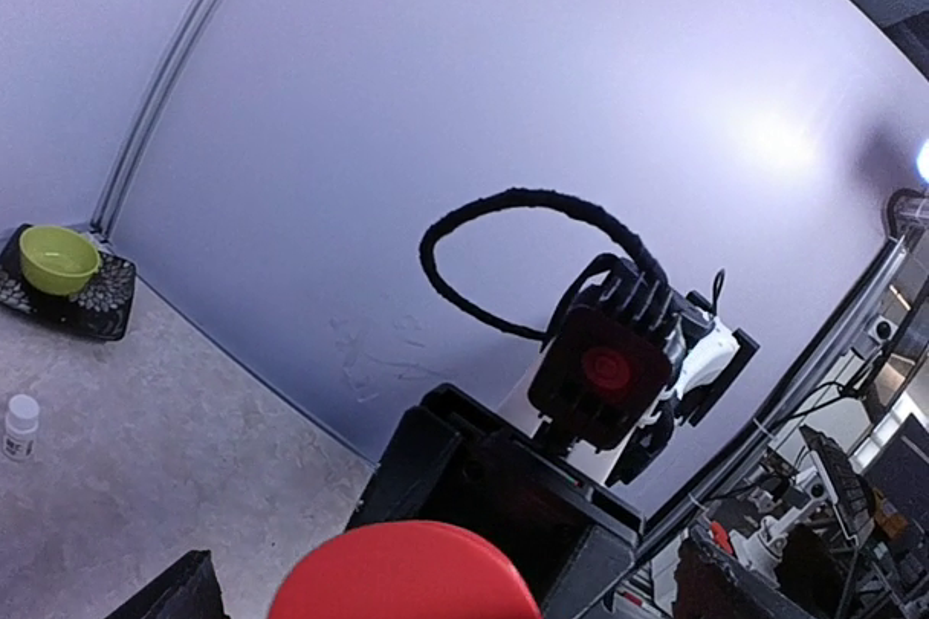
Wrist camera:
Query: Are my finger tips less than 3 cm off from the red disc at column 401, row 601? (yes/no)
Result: Yes
